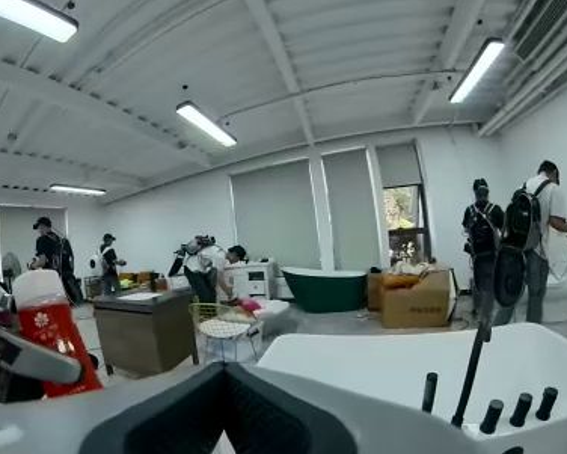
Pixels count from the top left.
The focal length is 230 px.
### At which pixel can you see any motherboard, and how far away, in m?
Motherboard not visible.

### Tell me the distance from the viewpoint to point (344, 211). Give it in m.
Approximately 3.74 meters.

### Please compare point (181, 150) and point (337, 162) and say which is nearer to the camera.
Point (181, 150).

